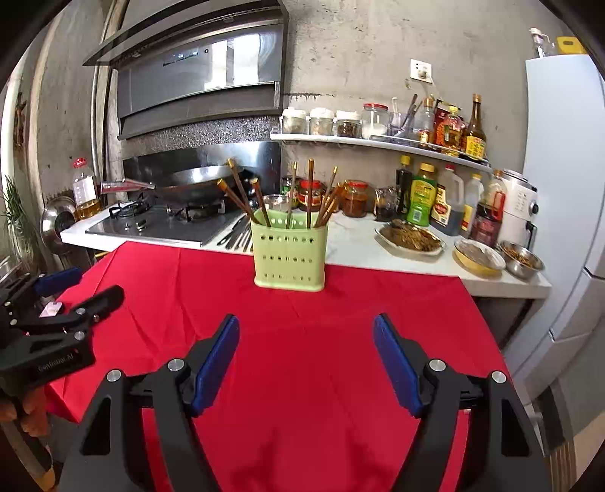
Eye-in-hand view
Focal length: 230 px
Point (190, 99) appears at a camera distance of 727 mm.
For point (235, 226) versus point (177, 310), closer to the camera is point (177, 310).
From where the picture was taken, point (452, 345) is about 327 mm away.
